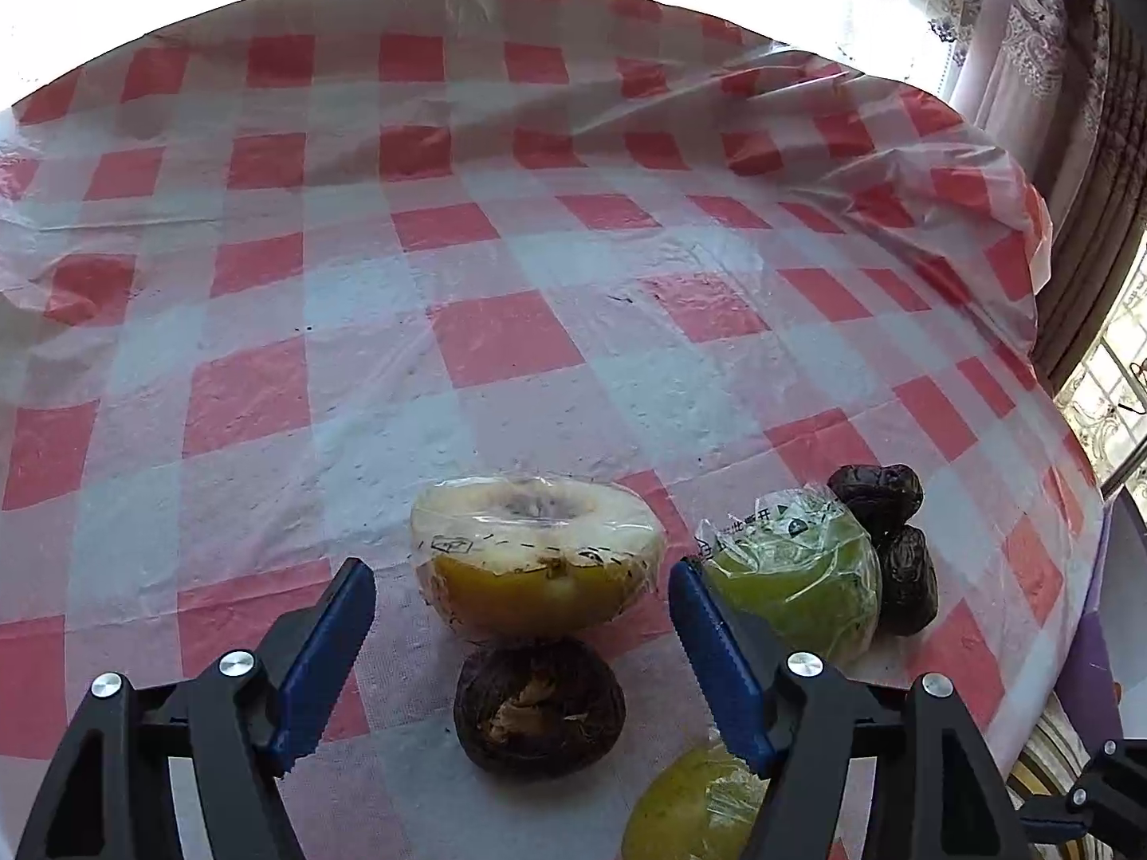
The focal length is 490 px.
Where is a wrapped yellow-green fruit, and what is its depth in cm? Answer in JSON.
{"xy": [689, 838], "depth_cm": 8.2}
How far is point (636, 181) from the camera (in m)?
0.35
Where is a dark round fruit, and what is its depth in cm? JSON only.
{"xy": [539, 706], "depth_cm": 9.9}
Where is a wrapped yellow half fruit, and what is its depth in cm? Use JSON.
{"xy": [537, 555], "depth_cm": 9.5}
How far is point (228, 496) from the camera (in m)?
0.15
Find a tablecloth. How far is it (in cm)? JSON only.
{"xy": [362, 232], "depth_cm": 26.6}
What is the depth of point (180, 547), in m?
0.14
